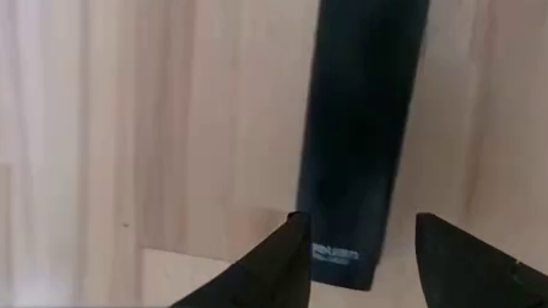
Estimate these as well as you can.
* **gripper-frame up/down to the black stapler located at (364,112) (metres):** up: 0.03
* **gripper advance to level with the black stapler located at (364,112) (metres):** 0.02
